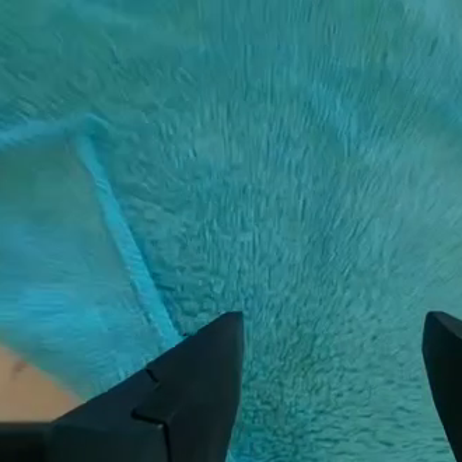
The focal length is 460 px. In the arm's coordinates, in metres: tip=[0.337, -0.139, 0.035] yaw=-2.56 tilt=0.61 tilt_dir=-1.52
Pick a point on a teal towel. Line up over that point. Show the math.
Teal towel: at (136, 167)
Where the gripper would land: (281, 335)
Error right in the picture ≈ -0.048 m
Error up in the picture ≈ 0.051 m
Picture right, in the arm's axes = (cos(yaw), sin(yaw)) = (cos(-2.56), sin(-2.56)) = (-0.836, -0.549)
Picture up, in the arm's axes = (-sin(yaw), cos(yaw)) = (0.549, -0.836)
Move = error right × picture right + error up × picture up = -0.048 × (-0.836, -0.549) + 0.051 × (0.549, -0.836) = (0.068, -0.016) m
Goal = tip + move = (0.337, -0.139) + (0.068, -0.016) = (0.405, -0.155) m
Length of the move = √(0.068² + (-0.016)²) = 0.070 m
Lined up to begin with (within 0.02 m)? 0.070 ≥ 0.02, so no
